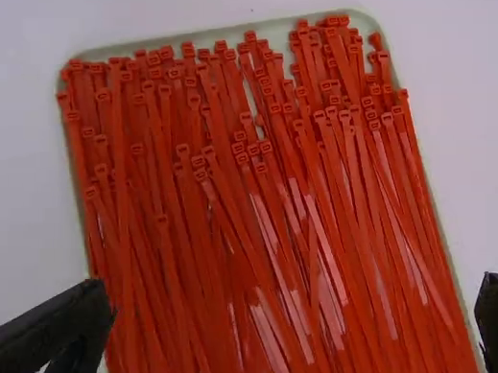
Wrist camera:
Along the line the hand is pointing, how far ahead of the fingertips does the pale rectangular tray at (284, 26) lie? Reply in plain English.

Only counting the approach direction, the pale rectangular tray at (284, 26) is forward of the fingertip plane by 26.1 cm.

